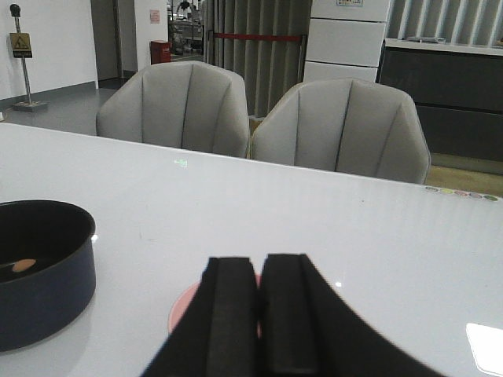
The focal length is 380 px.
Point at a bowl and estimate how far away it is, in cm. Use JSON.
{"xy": [48, 278], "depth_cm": 36.6}
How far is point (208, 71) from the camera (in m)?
1.237
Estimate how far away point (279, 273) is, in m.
0.106
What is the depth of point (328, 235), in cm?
62.5
